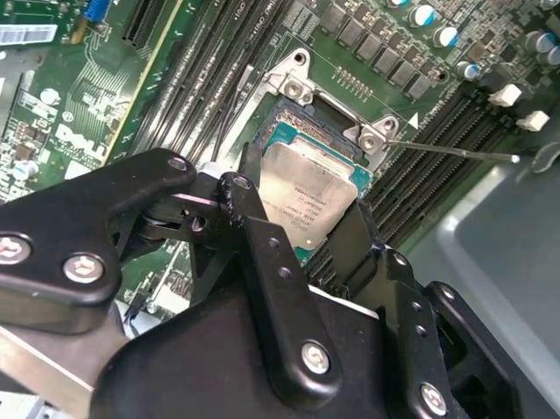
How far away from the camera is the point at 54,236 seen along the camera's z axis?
6.5cm

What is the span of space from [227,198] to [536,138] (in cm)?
16.5

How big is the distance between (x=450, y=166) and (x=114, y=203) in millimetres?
170

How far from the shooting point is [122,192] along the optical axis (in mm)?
85

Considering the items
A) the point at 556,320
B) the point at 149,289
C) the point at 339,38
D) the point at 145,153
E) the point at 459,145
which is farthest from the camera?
the point at 149,289

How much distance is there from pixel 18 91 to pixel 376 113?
17.9 cm

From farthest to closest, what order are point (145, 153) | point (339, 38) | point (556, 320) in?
point (339, 38)
point (556, 320)
point (145, 153)

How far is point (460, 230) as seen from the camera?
0.195 meters

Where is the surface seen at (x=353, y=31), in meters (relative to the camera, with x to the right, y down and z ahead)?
(0.032, -0.079, 0.152)

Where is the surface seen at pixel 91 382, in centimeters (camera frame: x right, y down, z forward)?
(-3.0, 2.8, 5.6)

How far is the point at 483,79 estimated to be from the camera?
157mm

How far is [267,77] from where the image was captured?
0.167 m

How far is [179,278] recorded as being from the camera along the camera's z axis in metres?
0.225

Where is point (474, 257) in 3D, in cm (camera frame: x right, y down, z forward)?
(9.8, 2.4, 17.6)

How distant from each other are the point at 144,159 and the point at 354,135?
11.2cm

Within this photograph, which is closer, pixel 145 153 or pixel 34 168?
pixel 145 153

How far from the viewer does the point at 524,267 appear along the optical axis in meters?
0.150

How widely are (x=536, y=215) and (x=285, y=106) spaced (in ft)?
0.419

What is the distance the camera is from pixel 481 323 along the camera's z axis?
0.357 feet

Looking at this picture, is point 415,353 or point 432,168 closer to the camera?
point 415,353

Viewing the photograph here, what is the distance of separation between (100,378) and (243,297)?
3.1 centimetres

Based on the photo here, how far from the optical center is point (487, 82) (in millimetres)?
154
